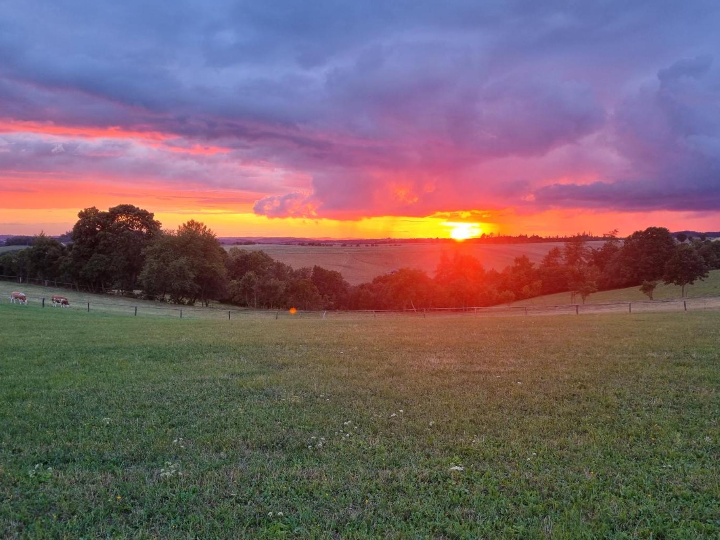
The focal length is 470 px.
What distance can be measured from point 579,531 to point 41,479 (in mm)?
6625

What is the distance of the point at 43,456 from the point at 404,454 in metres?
5.35

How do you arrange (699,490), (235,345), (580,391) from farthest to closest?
(235,345)
(580,391)
(699,490)

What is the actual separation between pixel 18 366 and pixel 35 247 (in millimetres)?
74805

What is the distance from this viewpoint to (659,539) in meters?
5.01

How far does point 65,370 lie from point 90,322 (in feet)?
56.4

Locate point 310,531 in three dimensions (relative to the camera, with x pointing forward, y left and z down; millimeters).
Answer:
(5113, 527, 2805)

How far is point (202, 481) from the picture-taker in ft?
20.6

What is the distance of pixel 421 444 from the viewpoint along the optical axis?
7607 mm

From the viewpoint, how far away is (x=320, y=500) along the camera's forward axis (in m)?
5.76

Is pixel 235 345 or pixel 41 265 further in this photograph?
pixel 41 265

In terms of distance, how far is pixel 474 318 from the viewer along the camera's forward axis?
1592 inches

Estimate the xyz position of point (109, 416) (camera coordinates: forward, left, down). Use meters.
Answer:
(8.99, 4.69, 2.75)

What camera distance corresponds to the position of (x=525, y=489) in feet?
19.8

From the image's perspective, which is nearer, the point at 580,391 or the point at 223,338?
the point at 580,391

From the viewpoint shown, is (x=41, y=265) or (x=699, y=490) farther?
(x=41, y=265)

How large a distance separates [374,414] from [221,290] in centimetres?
6849

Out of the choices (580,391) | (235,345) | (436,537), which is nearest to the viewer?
(436,537)

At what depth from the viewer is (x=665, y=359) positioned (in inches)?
581

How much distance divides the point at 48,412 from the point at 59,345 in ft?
30.6

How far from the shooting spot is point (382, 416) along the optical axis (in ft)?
29.6

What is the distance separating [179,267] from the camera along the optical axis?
6289 centimetres

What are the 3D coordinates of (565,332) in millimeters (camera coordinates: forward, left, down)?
(23468, -10264, 3130)
